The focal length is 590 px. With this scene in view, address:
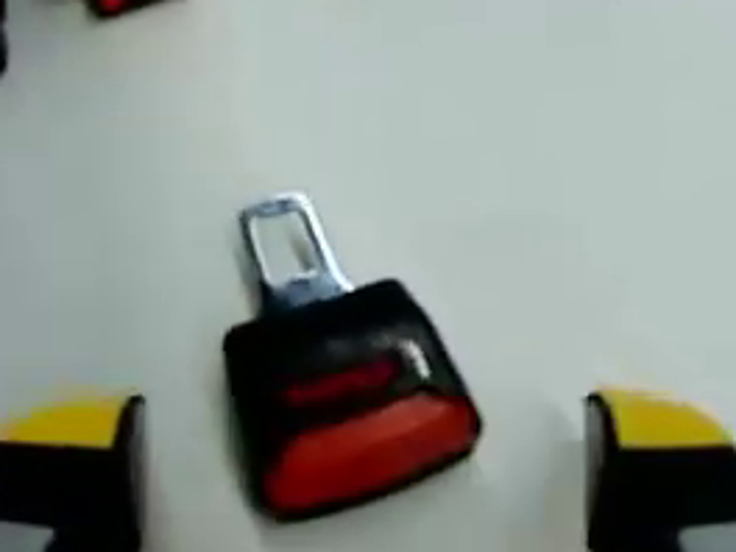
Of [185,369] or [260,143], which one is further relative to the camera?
[260,143]

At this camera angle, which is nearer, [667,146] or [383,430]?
[383,430]

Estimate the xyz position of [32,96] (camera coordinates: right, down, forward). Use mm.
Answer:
(-146, -72, 216)

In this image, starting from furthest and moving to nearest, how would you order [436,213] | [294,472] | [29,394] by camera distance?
[436,213] > [29,394] > [294,472]

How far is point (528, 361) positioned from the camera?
6.04 inches

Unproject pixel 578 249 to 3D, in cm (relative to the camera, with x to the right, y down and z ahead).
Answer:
(6.4, -0.6, 17.3)

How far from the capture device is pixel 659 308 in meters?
0.16

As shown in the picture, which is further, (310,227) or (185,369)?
(310,227)

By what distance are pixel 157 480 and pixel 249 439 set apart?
32 mm

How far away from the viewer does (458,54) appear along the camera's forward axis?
227mm

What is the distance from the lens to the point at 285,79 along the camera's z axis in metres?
0.22

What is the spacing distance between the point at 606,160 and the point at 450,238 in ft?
0.22

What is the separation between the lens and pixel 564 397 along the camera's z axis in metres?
0.15

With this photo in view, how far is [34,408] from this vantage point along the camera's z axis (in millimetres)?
142

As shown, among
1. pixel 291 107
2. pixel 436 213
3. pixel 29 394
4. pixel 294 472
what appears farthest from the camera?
pixel 291 107

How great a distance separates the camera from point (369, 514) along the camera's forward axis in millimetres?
132

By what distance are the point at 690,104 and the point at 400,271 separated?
0.477 feet

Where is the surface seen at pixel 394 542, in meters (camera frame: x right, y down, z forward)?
(0.007, 0.063, 0.128)

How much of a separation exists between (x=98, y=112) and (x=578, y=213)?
0.598ft

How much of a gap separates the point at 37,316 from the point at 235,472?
0.08 metres

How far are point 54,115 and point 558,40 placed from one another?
21.8cm

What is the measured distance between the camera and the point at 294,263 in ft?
0.56

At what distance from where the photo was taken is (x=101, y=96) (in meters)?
0.21
